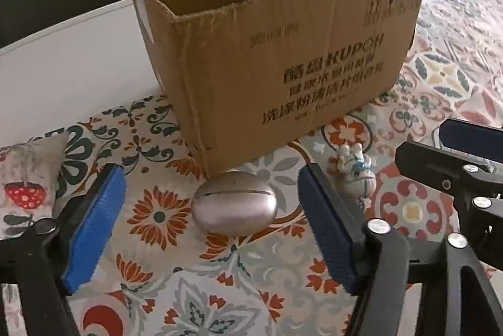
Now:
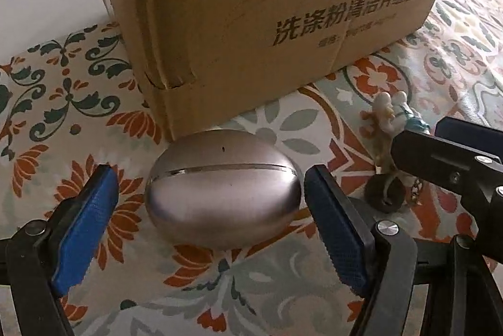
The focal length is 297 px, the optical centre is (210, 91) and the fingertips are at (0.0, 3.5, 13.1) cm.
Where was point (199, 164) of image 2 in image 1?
[220, 190]
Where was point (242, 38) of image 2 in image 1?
[243, 124]
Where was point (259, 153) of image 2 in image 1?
[255, 184]
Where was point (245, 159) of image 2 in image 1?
[246, 187]
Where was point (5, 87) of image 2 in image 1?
[88, 139]
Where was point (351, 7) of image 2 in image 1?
[315, 95]
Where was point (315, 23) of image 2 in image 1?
[288, 109]
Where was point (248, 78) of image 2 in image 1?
[250, 142]
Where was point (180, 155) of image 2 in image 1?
[211, 186]
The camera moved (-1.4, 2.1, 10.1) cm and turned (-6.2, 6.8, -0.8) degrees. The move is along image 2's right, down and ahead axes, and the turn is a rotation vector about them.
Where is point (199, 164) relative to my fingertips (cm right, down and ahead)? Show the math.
Same point in image 1: (220, 190)
Lens distortion: too large to triangulate
Depth by eye ≈ 11.2 cm
Right of the camera = (x - centre x) * depth / focal length = (199 - 210) * 11.2 / 297 = -0.4 cm
Down from the camera = (y - centre y) * depth / focal length = (164 - 91) * 11.2 / 297 = 2.8 cm
From the fingertips = (right, down, depth) - fingertips = (-0.4, 2.8, 11.2) - (0.0, 3.5, 13.1) = (-0.4, -0.7, -1.9) cm
If I closed now, would that point be between the fingertips? maybe
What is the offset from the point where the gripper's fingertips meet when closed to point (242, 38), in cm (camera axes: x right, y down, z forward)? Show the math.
Same point in image 1: (243, 124)
Lens distortion: small
With the camera's turn undone = (243, 124) rotated by (6.2, -6.8, 0.8) degrees = (207, 92)
Disparity in y = 92 - 38 = 54 px
Pixels from centre = 92 - 91 = 1 px
Depth = (focal length * move down - pixels from centre * move ahead) / disparity = (297 * 2.1 - 1 * 10.1) / 54 = (623.7 - 10.1) / 54 = 613.6 / 54 = 11.4 cm
Right of the camera = (x - centre x) * depth / focal length = (242 - 210) * 11.4 / 297 = 1.2 cm
Down from the camera = (y - centre y) * depth / focal length = (38 - 91) * 11.4 / 297 = -2.0 cm
From the fingertips = (right, down, depth) - fingertips = (1.2, -2.0, 11.4) - (0.0, 3.5, 13.1) = (1.2, -5.5, -1.7) cm
If I closed now, would that point be between the fingertips? no
